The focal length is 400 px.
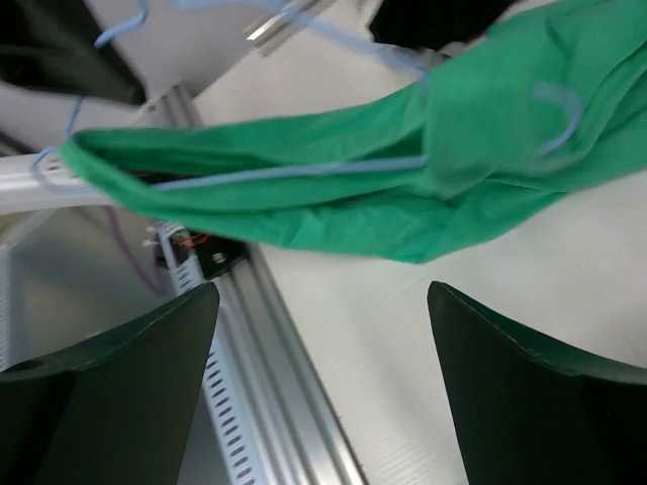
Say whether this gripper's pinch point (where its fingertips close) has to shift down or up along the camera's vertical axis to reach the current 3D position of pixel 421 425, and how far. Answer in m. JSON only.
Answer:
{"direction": "down", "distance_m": 0.139}

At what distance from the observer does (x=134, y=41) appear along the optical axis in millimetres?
626

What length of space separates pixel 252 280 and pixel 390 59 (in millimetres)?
339

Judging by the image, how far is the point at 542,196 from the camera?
1.192 feet

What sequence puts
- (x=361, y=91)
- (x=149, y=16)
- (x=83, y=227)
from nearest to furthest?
(x=361, y=91) → (x=149, y=16) → (x=83, y=227)

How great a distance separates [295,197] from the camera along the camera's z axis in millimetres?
346

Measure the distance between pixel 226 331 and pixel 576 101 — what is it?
410 mm

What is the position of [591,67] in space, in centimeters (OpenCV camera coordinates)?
(20.7, -14.0, 30.3)

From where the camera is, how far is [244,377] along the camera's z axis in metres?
0.435

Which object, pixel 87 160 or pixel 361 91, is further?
pixel 361 91

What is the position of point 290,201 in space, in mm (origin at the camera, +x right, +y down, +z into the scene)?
(-30, -41, 348)

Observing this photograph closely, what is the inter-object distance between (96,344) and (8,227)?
35.30 inches

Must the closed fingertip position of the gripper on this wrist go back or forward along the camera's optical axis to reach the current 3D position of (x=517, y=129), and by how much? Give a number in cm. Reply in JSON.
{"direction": "forward", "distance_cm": 13.3}

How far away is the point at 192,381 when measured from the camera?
12.5cm

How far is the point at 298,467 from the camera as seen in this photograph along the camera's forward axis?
14.73 inches

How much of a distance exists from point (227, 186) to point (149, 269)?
307 mm

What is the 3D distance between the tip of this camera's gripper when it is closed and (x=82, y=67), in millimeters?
200

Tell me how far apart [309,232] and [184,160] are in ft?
0.437

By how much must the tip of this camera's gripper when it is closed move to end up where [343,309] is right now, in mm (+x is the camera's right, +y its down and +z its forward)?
(21, 48, 266)

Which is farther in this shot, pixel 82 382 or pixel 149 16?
pixel 149 16

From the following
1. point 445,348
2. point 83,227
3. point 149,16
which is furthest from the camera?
point 83,227

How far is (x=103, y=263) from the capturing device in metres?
0.614

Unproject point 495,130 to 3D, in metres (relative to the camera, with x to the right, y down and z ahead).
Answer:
(0.121, -0.083, 0.278)

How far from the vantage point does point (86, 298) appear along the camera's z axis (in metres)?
0.600

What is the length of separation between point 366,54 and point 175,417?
0.540 meters

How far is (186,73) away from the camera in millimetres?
700

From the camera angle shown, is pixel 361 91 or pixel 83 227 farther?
pixel 83 227
